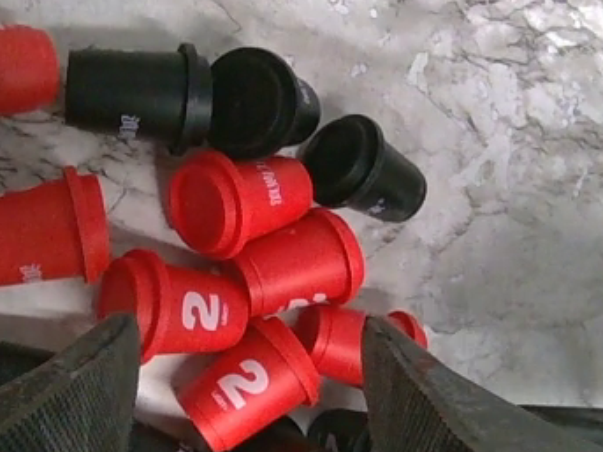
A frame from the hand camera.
Query: How far does the TCP still need to travel forward to reach the level of the black coffee capsule at (355, 171) in cm?
Result: 9.3
Query: For this frame, decide whether the end effector is aligned with the black coffee capsule at (355, 171) to within 3 cm.
Result: No
Query: Need the left-right offset of the red coffee capsule at (192, 312) wrt the fingertips. Use cm. Count right as positive.
Result: -1.3
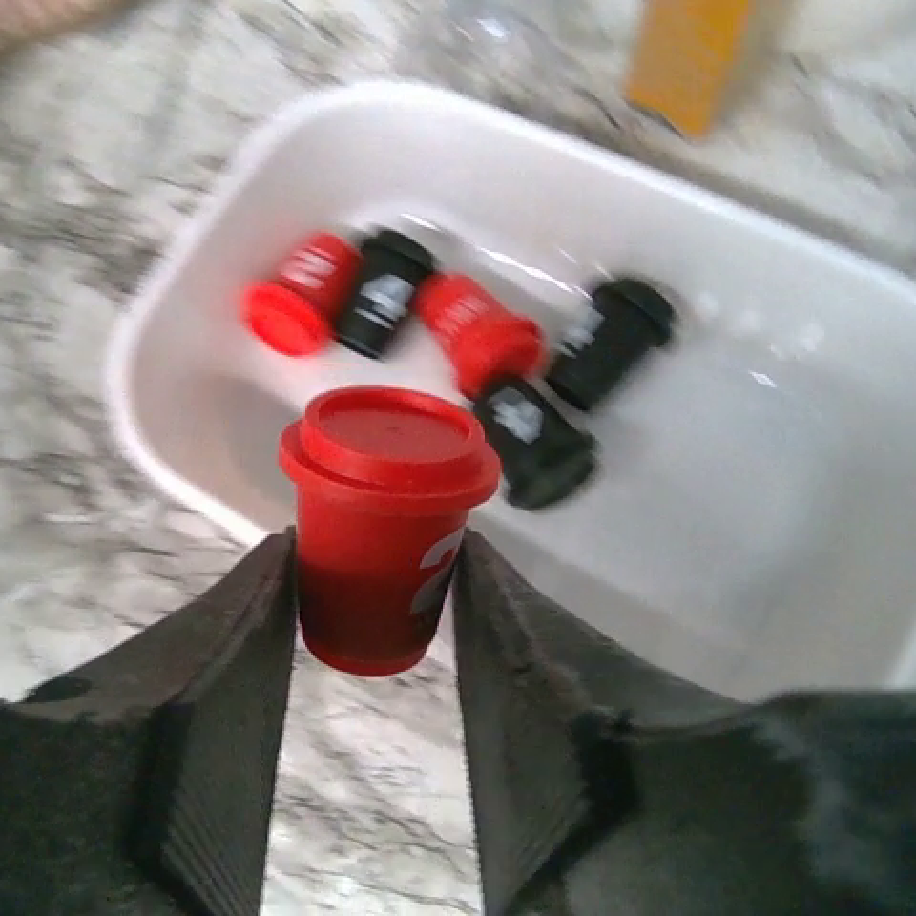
Query: How far does the TCP still need to travel forward to reach the level of the black coffee capsule at (548, 458) in cm?
Result: 7.4
Query: Need the left-right offset of the black coffee capsule at (548, 458) wrt the fingertips. Use cm. Use signs: + is right.
Result: 5.8
